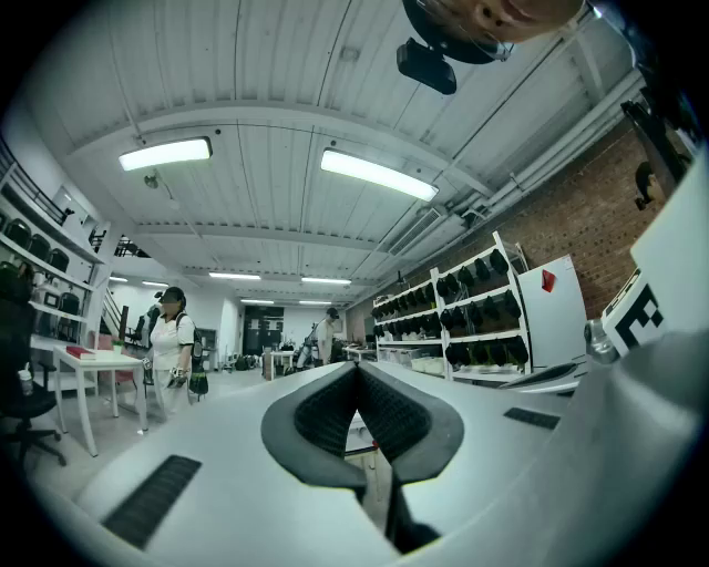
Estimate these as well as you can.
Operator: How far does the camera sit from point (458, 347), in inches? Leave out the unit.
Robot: 70.7
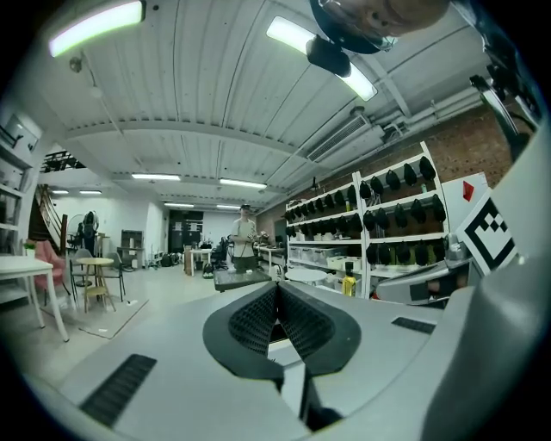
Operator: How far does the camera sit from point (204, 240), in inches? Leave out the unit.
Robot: 185.6
